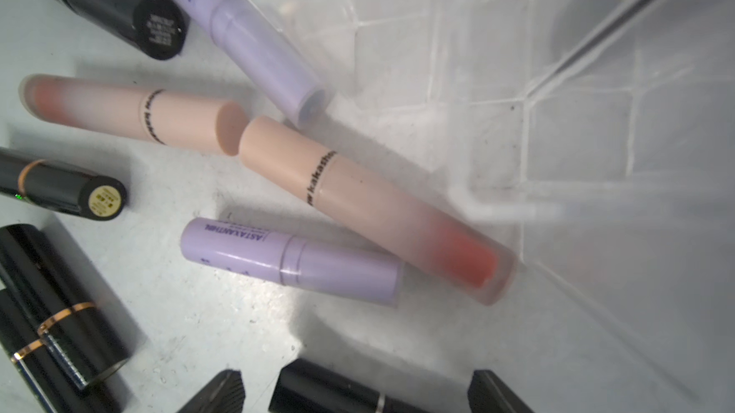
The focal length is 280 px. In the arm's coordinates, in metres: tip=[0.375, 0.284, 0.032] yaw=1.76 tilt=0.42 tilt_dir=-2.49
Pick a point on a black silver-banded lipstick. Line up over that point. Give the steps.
Black silver-banded lipstick: pixel (335, 408)
Spot straight below the gripper: (364, 360)
Gap right in the picture: about -0.009 m
Gap up in the picture: about -0.013 m
Picture right, in the arm's axes = (cos(yaw), sin(yaw)) = (cos(1.76), sin(1.76)) = (-0.188, 0.982)
Picture up, in the arm's axes = (-sin(yaw), cos(yaw)) = (-0.982, -0.188)
Move = gap right * picture right + gap up * picture up = -0.009 * (-0.188, 0.982) + (-0.013) * (-0.982, -0.188) = (0.014, -0.006) m
Target = tip + move = (0.375, 0.284) + (0.014, -0.006) = (0.389, 0.278) m
Length of the move = sqrt(0.014^2 + (-0.006)^2) = 0.015 m
Lined up to begin with (within 0.02 m)? 0.015 < 0.02, so yes
